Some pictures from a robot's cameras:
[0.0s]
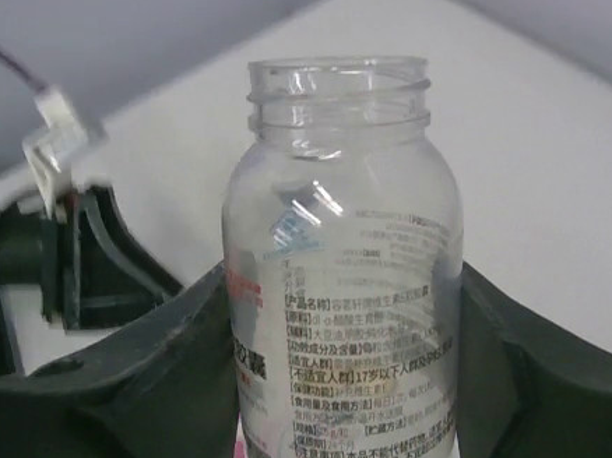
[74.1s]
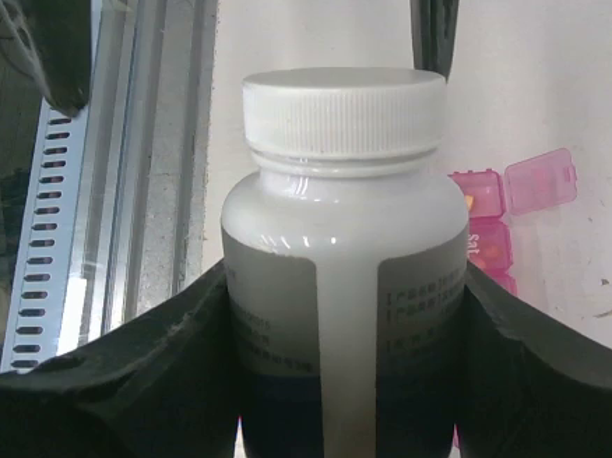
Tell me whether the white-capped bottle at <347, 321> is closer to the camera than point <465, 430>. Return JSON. {"value": true}
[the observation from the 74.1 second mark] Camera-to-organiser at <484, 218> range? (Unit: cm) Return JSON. {"value_cm": 28.4}
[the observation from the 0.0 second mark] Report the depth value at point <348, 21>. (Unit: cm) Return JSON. {"value_cm": 82.4}
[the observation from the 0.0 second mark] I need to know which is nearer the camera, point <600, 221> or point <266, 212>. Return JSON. {"value": "point <266, 212>"}
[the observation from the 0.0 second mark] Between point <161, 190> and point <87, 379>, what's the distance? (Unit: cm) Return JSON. {"value_cm": 65.6}
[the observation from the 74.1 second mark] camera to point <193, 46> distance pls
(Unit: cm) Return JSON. {"value_cm": 37.8}
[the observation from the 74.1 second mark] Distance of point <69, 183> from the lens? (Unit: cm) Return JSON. {"value_cm": 37.4}
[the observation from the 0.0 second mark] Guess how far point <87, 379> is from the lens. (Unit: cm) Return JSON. {"value_cm": 6.9}
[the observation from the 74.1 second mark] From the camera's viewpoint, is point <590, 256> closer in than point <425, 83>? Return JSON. {"value": false}
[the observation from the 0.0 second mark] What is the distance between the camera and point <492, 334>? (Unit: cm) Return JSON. {"value_cm": 9.3}
